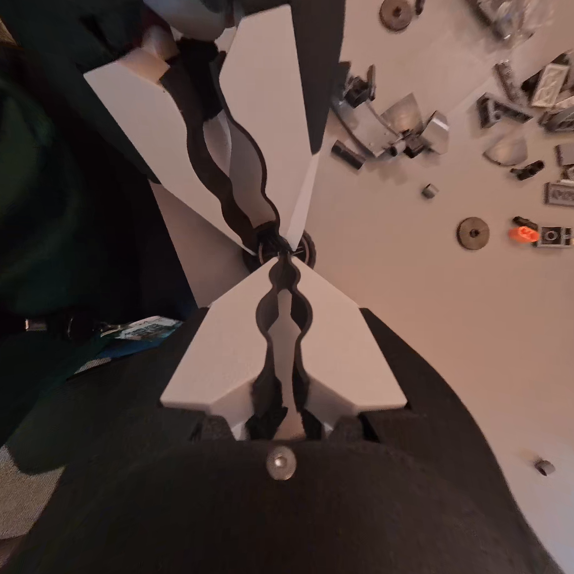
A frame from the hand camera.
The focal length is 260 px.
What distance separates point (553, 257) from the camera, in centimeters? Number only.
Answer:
19.6
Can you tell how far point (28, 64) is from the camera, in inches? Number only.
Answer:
11.1
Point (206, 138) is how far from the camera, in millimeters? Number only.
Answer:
130
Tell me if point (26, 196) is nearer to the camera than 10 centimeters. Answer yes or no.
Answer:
No
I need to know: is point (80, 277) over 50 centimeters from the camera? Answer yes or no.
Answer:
No
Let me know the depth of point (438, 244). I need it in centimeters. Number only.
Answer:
18.9
